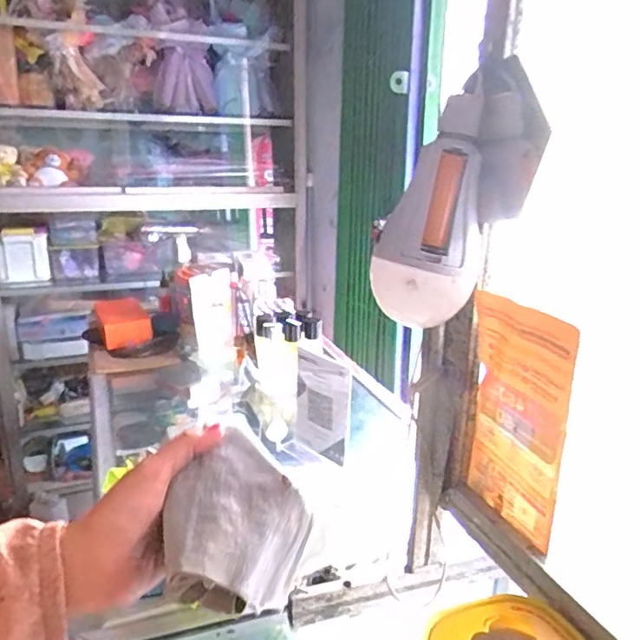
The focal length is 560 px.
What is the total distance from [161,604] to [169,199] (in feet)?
4.901

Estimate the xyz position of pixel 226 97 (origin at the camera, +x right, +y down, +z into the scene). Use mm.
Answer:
(-324, -773, 1959)

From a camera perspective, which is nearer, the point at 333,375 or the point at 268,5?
the point at 333,375

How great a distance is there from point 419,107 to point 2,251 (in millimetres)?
1330

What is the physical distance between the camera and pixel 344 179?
79.17 inches

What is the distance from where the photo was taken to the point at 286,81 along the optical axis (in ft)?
6.368

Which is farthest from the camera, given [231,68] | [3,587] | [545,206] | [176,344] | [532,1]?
[231,68]

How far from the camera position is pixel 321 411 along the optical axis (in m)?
0.796

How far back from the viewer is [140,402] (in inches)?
49.11

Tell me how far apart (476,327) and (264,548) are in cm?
22.9

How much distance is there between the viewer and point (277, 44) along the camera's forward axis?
191.6 cm

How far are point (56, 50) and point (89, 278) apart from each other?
0.704 meters

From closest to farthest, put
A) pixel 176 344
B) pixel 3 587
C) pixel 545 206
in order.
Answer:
pixel 3 587, pixel 545 206, pixel 176 344

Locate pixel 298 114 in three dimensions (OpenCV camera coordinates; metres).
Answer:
(-0.074, -0.720, 1.971)

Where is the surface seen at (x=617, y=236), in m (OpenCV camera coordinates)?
(0.391, -0.110, 0.740)

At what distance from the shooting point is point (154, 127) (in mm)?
2073

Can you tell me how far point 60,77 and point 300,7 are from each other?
808 mm

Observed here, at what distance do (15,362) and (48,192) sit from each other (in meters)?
0.552

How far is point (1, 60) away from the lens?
1.647m

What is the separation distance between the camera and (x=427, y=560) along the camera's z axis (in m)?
0.552

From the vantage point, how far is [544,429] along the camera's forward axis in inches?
15.64

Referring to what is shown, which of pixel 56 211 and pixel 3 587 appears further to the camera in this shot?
pixel 56 211

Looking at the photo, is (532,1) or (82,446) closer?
(532,1)
